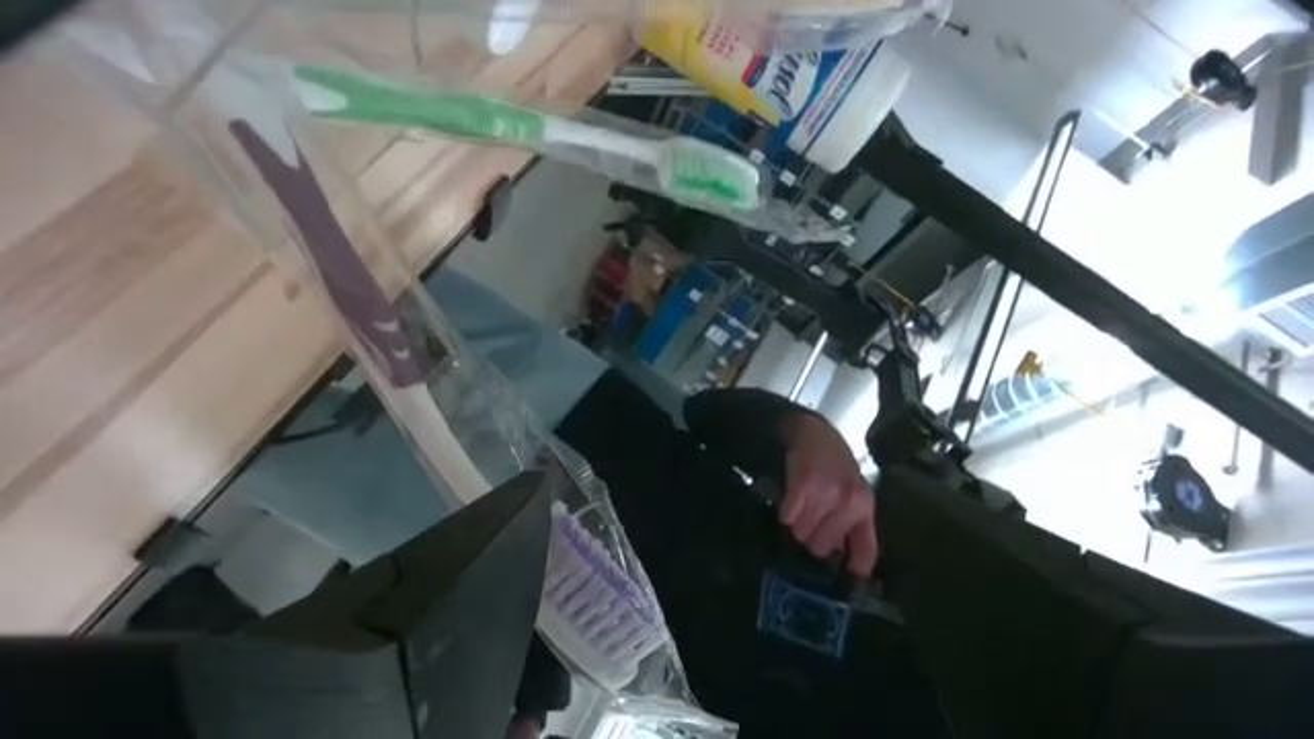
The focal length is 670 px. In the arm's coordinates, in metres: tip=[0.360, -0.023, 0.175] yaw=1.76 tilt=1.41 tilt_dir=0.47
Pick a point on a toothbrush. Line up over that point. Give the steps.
Toothbrush: pixel (709, 177)
Going straight down, the gripper lands: left of the picture
Gap right in the picture ≈ 0.064 m
Gap up in the picture ≈ -0.081 m
Picture right, in the arm's axes = (cos(yaw), sin(yaw)) = (cos(1.76), sin(1.76)) = (-0.188, 0.982)
Picture up, in the arm's axes = (-sin(yaw), cos(yaw)) = (-0.982, -0.188)
Move = gap right × picture right + gap up × picture up = 0.064 × (-0.188, 0.982) + (-0.081) × (-0.982, -0.188) = (0.068, 0.078) m
Target = tip + move = (0.360, -0.023) + (0.068, 0.078) = (0.428, 0.055) m
Length of the move = √(0.068² + 0.078²) = 0.103 m
Lined up already (within 0.02 m)? 0.103 ≥ 0.02, so no
